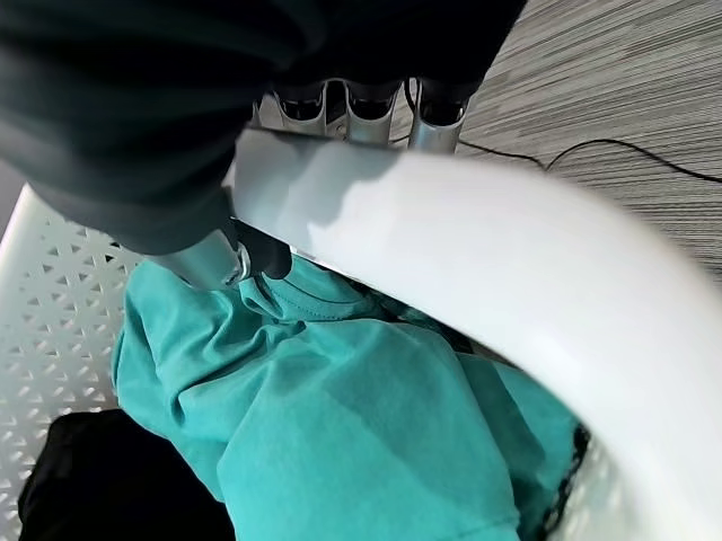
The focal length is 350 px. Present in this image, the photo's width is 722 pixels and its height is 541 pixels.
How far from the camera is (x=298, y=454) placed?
110 millimetres

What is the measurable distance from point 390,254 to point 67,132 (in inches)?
2.15

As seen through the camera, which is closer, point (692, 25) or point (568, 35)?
point (692, 25)

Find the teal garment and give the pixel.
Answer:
(361, 428)

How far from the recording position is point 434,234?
6.8 cm

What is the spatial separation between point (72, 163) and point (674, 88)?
3.194 feet

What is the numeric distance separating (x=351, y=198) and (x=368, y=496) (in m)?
0.09

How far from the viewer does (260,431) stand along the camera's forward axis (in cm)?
11.5

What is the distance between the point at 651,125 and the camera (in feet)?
2.24

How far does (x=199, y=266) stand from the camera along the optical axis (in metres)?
0.09

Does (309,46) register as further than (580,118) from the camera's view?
No

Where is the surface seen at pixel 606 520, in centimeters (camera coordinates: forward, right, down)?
(6.4, 4.8, 4.3)

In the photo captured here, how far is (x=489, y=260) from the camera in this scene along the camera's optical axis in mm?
64

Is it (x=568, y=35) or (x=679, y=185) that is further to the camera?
(x=568, y=35)

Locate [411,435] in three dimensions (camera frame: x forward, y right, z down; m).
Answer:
(0.109, 0.021, 0.046)

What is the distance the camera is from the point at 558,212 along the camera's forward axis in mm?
60

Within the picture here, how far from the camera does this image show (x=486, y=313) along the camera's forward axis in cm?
6.5

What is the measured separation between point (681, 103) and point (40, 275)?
0.97m
